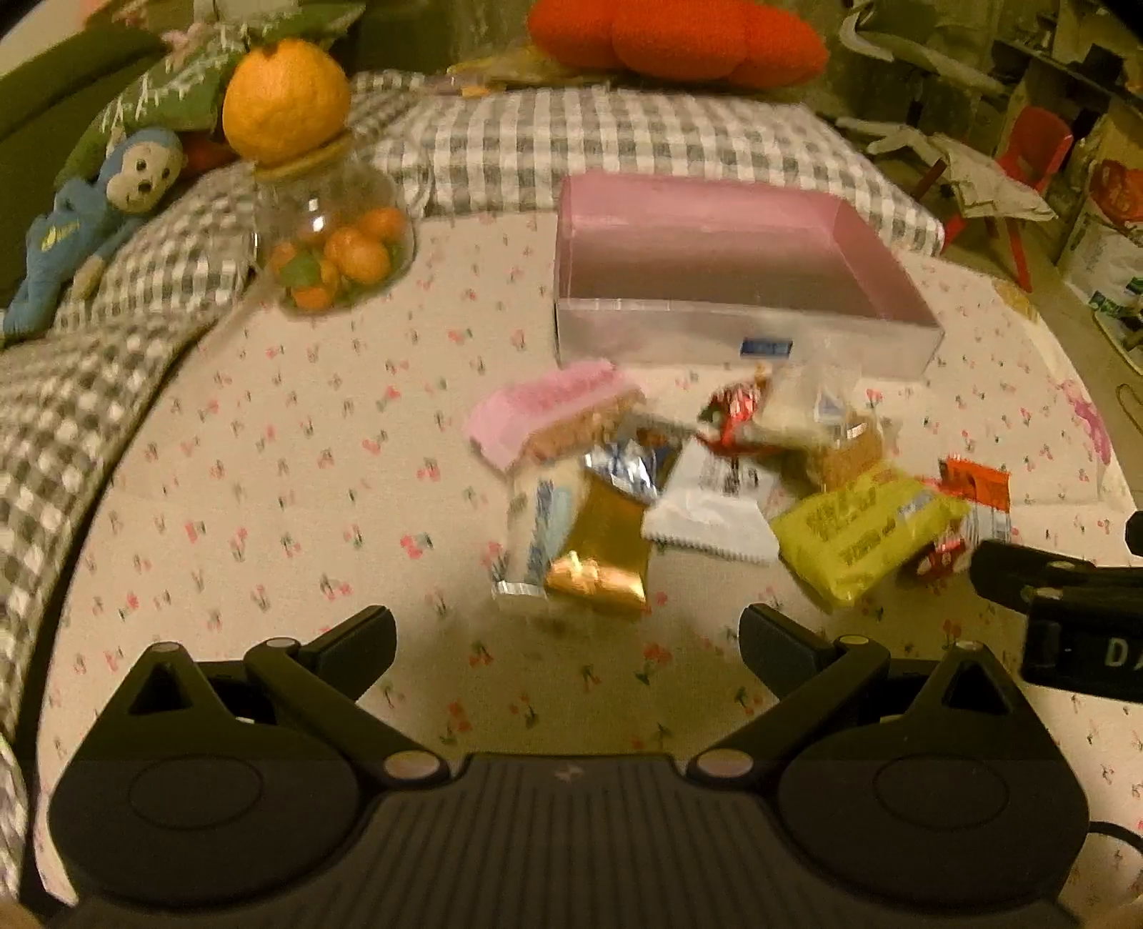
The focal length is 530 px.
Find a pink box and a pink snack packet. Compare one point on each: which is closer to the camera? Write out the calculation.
Pink box: at (669, 269), depth ≈ 37.5 cm
Pink snack packet: at (545, 417), depth ≈ 24.5 cm
Comparison: 24.5 < 37.5
Closer: pink snack packet
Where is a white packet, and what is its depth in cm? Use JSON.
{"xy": [712, 501], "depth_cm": 23.3}
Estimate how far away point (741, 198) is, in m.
0.40
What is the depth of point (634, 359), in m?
0.31
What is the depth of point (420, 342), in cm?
34.5
